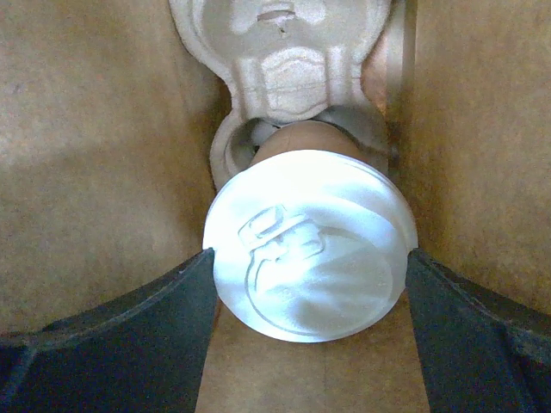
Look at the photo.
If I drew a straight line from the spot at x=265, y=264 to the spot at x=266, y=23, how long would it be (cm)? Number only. 14.1
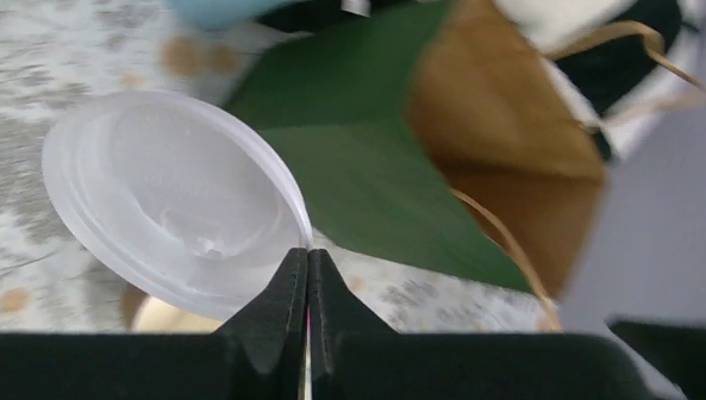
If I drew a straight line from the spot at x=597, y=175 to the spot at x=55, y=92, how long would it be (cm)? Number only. 44.1
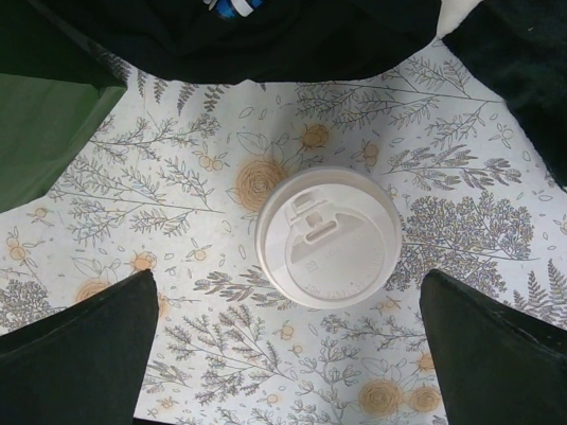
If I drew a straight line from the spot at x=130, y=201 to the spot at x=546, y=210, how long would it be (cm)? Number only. 33.5
